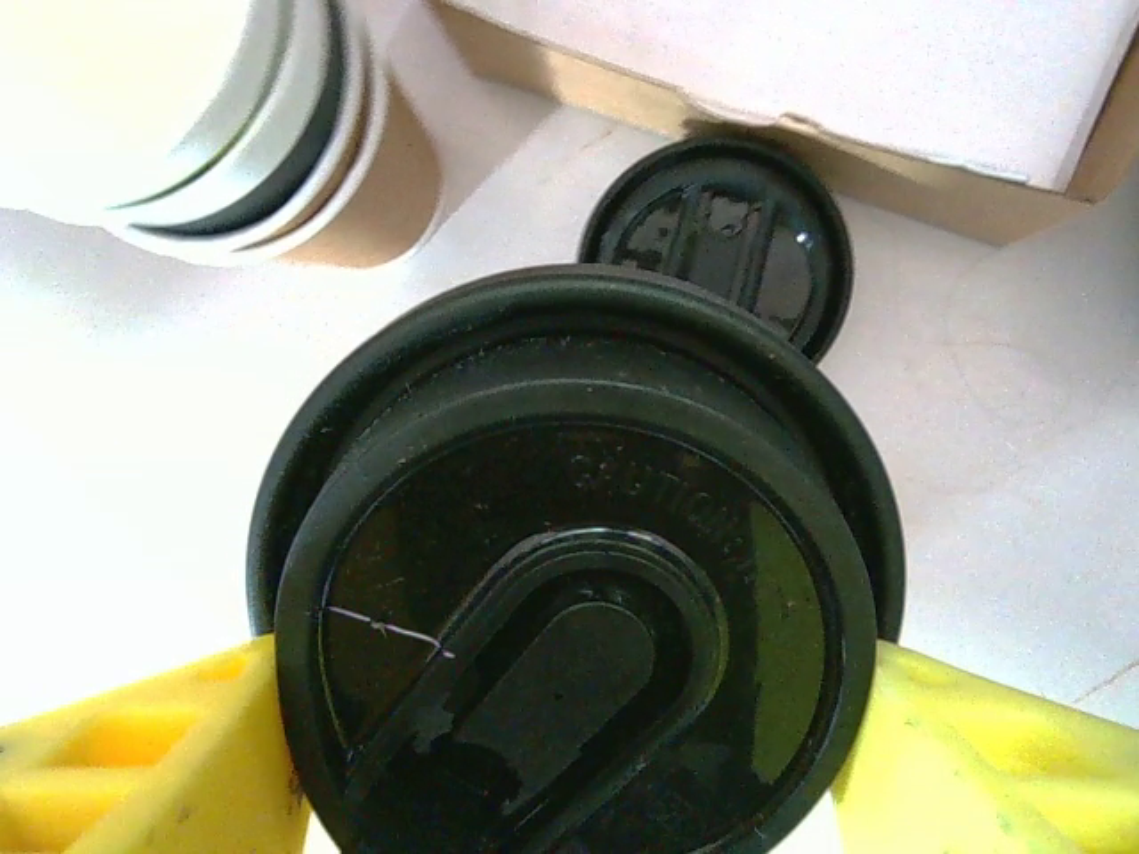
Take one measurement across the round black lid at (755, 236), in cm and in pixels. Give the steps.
Real size ≈ 7.8 cm
Endpoints: (619, 178), (851, 277)
Size in pixels = √((851 - 619)² + (277 - 178)²) = 252 px
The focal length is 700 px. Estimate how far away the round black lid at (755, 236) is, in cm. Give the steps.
Depth = focal length · real size / size in pixels = 700 · 7.8 / 252 = 21.7 cm
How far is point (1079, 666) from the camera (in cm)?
24.5
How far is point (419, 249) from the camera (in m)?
0.276
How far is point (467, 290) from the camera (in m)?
0.086
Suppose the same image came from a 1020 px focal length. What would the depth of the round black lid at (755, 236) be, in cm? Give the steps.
Depth = focal length · real size / size in pixels = 1020 · 7.8 / 252 = 31.6 cm
